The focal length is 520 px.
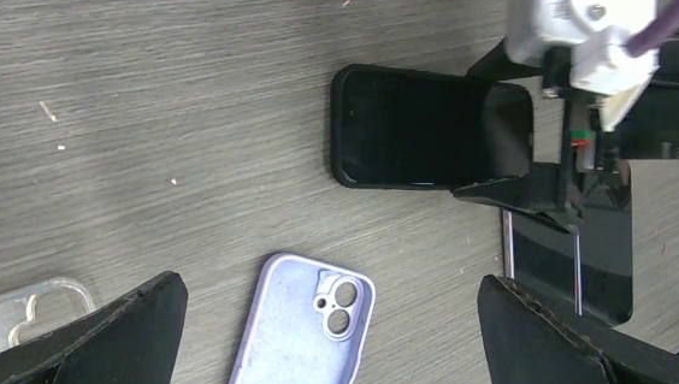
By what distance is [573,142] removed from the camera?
22.9 cm

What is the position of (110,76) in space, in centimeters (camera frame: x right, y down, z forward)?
(-11.5, -5.8, 26.6)

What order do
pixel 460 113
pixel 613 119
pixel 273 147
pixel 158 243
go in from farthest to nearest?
pixel 460 113
pixel 273 147
pixel 158 243
pixel 613 119

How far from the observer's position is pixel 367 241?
0.338 metres

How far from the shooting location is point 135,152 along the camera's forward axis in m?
0.272

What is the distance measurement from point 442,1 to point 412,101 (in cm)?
7.8

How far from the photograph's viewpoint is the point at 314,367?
0.319 meters

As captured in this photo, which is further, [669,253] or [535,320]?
[669,253]

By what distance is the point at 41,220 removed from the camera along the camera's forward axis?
25.3 centimetres

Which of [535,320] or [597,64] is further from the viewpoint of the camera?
[597,64]

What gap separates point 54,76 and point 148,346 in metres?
0.190

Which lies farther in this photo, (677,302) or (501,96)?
(677,302)

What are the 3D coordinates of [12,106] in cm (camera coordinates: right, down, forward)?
(-15.3, -4.0, 24.7)

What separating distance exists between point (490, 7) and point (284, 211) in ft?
0.702

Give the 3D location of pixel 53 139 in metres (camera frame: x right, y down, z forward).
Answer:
(-0.139, -0.026, 0.255)

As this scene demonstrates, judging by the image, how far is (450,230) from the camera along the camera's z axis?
369mm

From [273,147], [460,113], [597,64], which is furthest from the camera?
[460,113]

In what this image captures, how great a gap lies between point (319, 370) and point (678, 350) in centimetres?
40.7

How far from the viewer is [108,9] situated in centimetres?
26.5

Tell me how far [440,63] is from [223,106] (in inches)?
6.11

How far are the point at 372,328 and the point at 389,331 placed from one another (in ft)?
0.046

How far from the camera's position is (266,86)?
304 millimetres

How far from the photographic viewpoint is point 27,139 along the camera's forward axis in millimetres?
250
